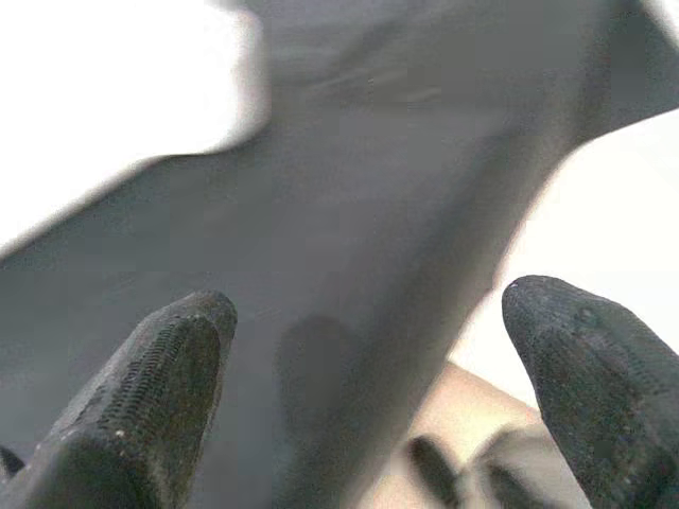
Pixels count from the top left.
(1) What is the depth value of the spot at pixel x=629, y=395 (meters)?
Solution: 0.063 meters, roughly.
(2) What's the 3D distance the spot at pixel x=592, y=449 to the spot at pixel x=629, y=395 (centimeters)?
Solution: Around 1.4 centimeters.
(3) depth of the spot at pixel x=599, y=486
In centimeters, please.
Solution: Close to 6.8 centimeters.
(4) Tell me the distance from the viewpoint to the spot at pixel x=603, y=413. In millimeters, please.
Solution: 68 millimeters or so.
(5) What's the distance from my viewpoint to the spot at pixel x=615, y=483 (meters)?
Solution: I'd estimate 0.065 meters.
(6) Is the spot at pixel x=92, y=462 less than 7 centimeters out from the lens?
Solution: Yes
